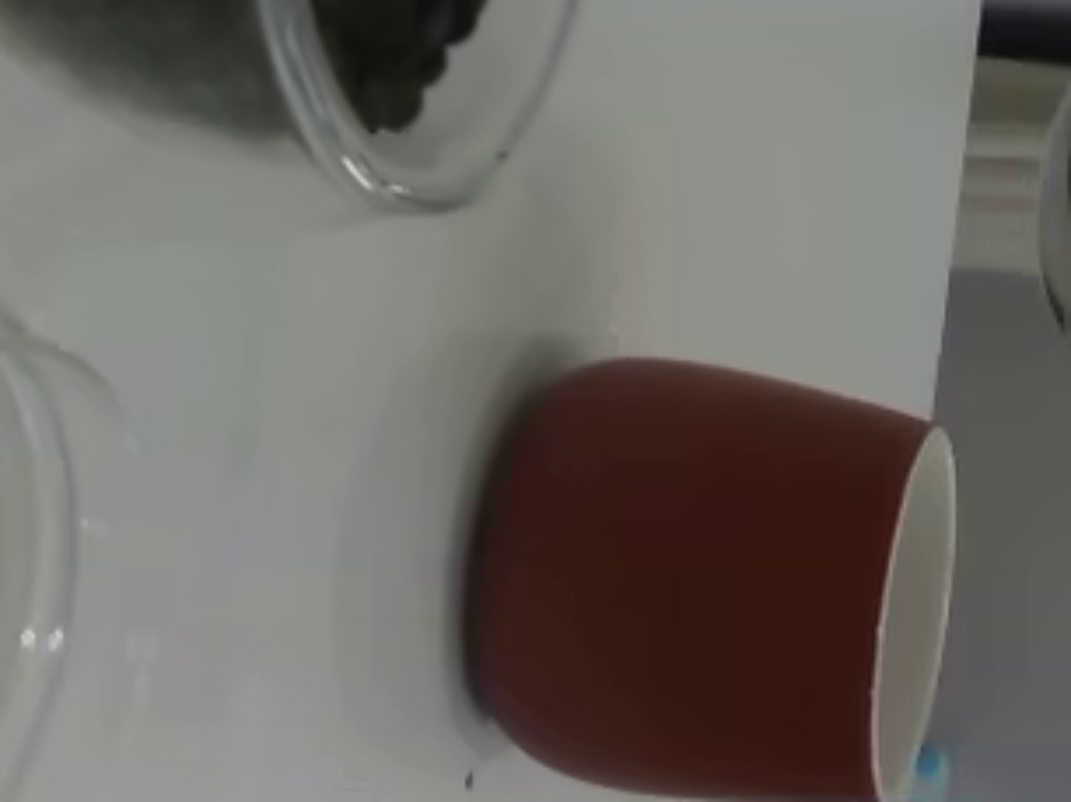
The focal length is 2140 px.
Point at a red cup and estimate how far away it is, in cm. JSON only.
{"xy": [712, 558], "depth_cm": 41.7}
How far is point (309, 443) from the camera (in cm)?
36.5
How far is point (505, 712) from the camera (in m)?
0.44
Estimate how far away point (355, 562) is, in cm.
38.7
